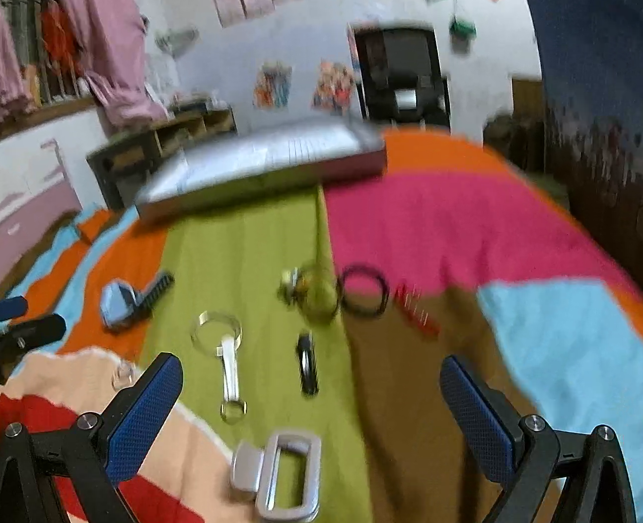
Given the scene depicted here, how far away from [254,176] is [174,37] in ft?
7.49

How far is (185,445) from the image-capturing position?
0.17 meters

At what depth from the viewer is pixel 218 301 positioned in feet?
0.90

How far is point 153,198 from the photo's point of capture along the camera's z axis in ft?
1.11

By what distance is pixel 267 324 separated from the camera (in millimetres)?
259

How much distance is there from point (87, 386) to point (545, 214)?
1.747 ft

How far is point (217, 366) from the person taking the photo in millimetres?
229

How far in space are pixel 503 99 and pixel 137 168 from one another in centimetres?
249.3

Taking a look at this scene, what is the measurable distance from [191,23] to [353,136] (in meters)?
2.22

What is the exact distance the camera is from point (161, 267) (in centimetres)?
30.0

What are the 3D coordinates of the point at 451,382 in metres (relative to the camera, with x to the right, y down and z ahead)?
(0.047, 0.043, 0.098)

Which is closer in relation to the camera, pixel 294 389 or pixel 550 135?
pixel 294 389

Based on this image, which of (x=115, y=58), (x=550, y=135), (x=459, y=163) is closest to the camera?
(x=459, y=163)

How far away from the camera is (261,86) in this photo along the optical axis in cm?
192.2

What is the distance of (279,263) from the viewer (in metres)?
0.30

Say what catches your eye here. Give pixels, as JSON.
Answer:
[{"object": "bed", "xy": [570, 346]}]

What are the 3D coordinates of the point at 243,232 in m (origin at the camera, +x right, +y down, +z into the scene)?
(-0.087, -0.032, 0.330)

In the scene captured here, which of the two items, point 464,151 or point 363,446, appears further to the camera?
point 464,151
